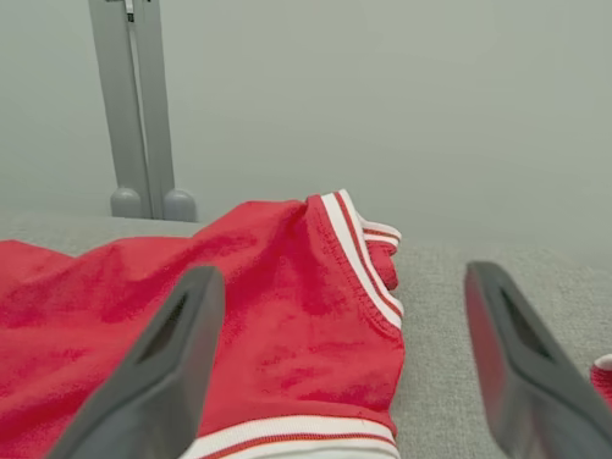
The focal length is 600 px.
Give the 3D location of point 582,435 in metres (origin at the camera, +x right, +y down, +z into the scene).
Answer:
(0.033, 0.025, 0.072)

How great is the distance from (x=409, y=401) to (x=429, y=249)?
0.517ft

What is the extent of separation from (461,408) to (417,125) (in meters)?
0.484

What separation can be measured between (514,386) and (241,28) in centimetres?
64.5

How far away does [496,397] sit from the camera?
0.087 meters

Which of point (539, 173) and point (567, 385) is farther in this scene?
point (539, 173)

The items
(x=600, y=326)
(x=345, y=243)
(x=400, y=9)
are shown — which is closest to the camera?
(x=345, y=243)

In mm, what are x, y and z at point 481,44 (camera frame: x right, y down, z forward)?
(195, -205, 664)

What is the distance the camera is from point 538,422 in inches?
3.00

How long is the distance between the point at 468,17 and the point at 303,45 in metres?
0.183

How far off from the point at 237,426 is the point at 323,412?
36 mm

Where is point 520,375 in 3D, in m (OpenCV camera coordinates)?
(0.029, 0.020, 0.082)

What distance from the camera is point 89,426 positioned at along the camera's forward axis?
2.87 inches

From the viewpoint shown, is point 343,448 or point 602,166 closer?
point 343,448

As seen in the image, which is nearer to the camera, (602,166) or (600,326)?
(600,326)

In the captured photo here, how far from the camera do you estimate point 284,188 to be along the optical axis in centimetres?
75.2

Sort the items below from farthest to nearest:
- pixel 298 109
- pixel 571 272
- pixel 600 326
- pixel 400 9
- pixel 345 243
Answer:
pixel 298 109, pixel 400 9, pixel 571 272, pixel 600 326, pixel 345 243

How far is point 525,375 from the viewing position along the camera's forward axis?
8.1 centimetres

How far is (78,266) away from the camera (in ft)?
1.019

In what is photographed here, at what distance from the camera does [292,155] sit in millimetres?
742

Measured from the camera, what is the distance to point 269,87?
0.701m

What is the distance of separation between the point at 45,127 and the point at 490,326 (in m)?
0.750

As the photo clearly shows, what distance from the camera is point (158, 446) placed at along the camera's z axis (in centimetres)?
7.8
